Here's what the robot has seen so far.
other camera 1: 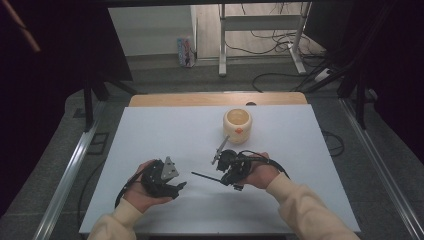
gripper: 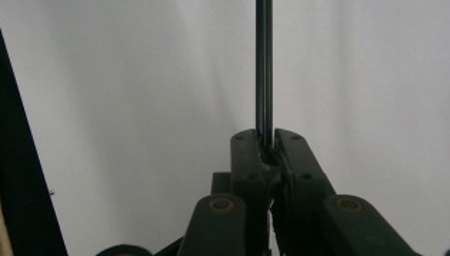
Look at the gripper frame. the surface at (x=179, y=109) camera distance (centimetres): 17.6
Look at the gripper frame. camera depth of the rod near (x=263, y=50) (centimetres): 11.2
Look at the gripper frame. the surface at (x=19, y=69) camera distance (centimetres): 18.9
